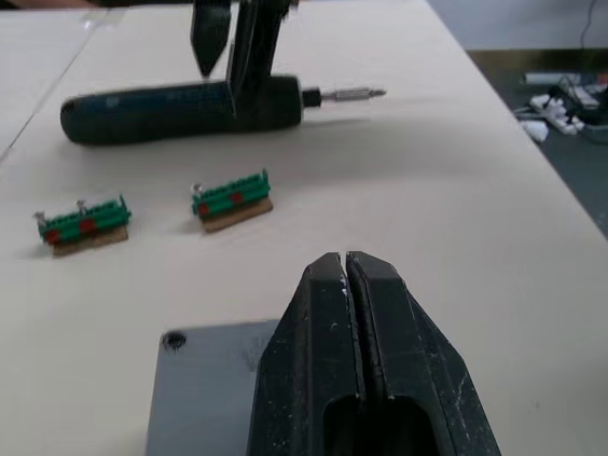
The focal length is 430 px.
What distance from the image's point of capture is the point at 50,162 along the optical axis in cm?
30.9

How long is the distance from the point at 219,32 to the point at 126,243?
154mm

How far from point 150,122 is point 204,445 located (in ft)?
0.812

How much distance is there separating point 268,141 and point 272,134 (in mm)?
11

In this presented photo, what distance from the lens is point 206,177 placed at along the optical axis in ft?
0.956

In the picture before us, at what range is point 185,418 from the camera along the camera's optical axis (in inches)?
4.75

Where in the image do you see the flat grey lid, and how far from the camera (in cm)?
(199, 408), 12.3 cm

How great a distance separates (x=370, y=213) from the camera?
10.47 inches

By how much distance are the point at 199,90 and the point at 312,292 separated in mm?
267

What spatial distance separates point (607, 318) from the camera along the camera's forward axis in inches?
8.28

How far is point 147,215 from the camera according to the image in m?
0.266

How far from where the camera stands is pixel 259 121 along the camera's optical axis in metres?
0.315

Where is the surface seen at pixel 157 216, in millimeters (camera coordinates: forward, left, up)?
(265, 92, 8)

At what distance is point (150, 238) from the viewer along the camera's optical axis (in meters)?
0.251

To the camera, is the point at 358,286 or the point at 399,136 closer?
the point at 358,286

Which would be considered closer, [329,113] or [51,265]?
[51,265]

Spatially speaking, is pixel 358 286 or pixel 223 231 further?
pixel 223 231

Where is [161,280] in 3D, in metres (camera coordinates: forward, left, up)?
(0.229, 0.078, -0.029)
